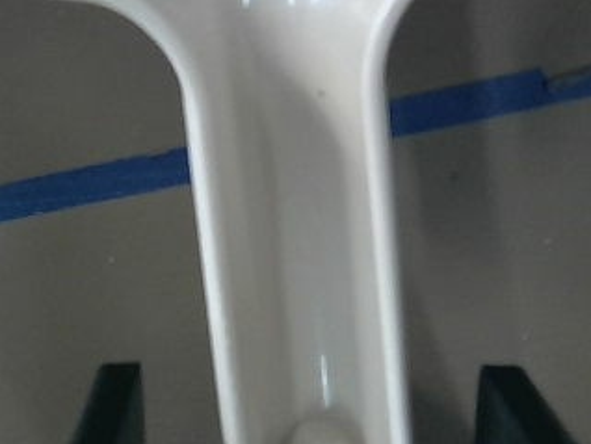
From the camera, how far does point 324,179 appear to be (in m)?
0.150

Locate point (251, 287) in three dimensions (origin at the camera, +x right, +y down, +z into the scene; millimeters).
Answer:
(-8, 11, 148)

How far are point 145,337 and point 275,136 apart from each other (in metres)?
0.087

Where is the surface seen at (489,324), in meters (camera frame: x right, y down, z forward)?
(0.049, 0.026, 0.222)

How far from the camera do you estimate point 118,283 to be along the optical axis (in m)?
0.209

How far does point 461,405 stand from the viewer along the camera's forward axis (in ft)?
0.758

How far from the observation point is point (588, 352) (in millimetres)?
228

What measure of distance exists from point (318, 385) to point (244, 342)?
1.8 centimetres

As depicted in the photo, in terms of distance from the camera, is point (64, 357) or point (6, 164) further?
point (64, 357)

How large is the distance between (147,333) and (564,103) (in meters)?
0.114

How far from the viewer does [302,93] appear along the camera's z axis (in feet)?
0.488

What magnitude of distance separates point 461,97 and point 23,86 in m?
0.099

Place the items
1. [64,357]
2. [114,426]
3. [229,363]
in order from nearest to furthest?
[114,426] → [229,363] → [64,357]

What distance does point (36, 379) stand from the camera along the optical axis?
21.8cm

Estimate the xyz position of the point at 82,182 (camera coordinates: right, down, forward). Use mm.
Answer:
(-50, -9, 198)

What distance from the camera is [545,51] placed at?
196mm

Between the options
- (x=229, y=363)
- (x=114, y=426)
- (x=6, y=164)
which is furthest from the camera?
(x=6, y=164)

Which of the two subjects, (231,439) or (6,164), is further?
(6,164)

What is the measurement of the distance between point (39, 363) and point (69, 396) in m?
0.012

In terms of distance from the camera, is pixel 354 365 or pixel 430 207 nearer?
pixel 354 365

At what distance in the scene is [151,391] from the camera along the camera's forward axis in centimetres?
22.2

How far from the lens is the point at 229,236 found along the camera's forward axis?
144 millimetres
